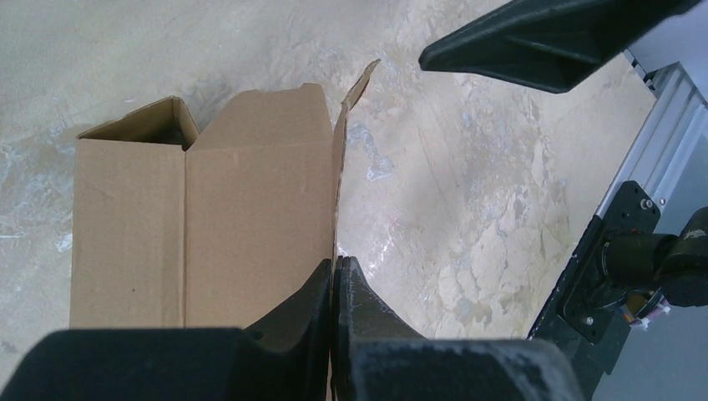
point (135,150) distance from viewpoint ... 0.19m
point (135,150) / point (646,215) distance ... 0.55m
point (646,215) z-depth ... 0.45m
